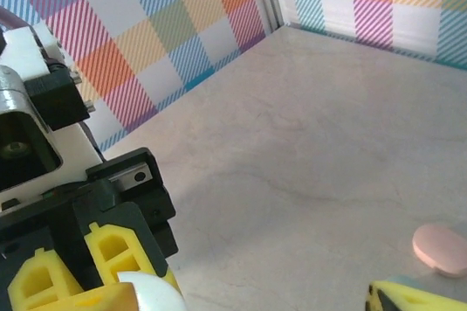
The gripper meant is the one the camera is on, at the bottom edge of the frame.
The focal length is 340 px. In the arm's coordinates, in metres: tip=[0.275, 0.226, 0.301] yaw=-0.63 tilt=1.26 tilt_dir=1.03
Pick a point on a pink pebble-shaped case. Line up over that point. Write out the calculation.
Pink pebble-shaped case: at (443, 251)
Going straight down, the gripper lands: below the image
Error right in the image: about 0.129 m
Error up in the image: about 0.146 m
Image right, in the arm's axes = (cos(yaw), sin(yaw)) = (cos(-0.63), sin(-0.63)) = (0.808, -0.589)
Image up, in the arm's axes = (-sin(yaw), cos(yaw)) = (0.589, 0.808)
Move = error right * image right + error up * image up = 0.129 * (0.808, -0.589) + 0.146 * (0.589, 0.808) = (0.190, 0.042) m
Goal = tip + move = (0.275, 0.226) + (0.190, 0.042) = (0.465, 0.268) m
Distance to move = sqrt(0.190^2 + 0.042^2) = 0.195 m
Lined up before moving (within 0.02 m)? 0.195 >= 0.02, so no
